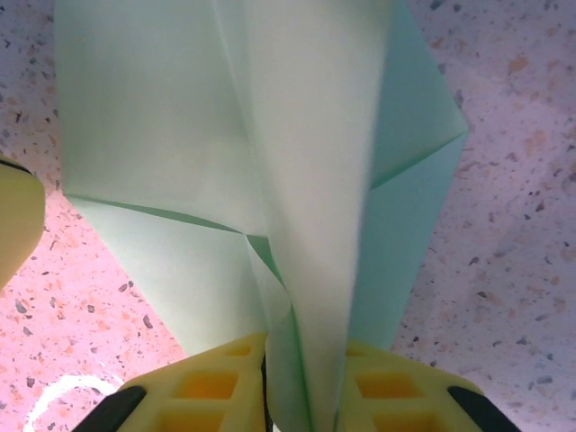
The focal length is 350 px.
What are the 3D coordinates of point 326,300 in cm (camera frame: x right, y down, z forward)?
(0.9, 1.9, 8.1)

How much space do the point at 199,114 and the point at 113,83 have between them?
2.3cm

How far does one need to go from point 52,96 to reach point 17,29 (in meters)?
0.02

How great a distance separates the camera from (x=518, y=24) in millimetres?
73

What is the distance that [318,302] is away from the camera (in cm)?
8.2

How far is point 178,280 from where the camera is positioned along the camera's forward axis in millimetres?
94

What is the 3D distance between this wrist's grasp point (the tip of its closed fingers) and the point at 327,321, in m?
0.02

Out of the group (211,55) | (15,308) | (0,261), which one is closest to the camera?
(0,261)

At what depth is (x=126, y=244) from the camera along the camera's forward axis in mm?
93

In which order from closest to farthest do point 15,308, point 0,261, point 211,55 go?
point 0,261 < point 211,55 < point 15,308

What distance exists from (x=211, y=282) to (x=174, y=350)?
0.03 metres

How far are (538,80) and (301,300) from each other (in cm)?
7.1

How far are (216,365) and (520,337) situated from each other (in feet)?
0.24

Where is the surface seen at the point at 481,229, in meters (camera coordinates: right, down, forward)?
(0.046, 0.002, 0.083)

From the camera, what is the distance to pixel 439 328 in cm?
8.9

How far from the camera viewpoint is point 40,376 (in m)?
0.11

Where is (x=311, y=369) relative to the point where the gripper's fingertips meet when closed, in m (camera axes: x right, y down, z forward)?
(0.003, -0.003, -0.018)

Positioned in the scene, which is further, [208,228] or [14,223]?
[208,228]

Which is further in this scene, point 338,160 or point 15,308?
point 15,308

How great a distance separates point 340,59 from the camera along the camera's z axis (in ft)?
0.25

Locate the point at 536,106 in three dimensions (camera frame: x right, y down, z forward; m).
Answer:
(0.054, -0.025, 0.076)

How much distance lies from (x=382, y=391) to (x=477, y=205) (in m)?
0.05

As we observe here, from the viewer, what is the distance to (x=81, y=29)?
0.08 metres

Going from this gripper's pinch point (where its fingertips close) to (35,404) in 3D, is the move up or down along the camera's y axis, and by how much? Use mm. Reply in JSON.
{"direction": "down", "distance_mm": 23}

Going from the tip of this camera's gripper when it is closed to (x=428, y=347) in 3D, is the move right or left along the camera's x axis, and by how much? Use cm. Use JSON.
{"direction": "right", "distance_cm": 3.5}

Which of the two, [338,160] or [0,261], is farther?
[338,160]

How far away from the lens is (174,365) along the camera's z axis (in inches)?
2.78
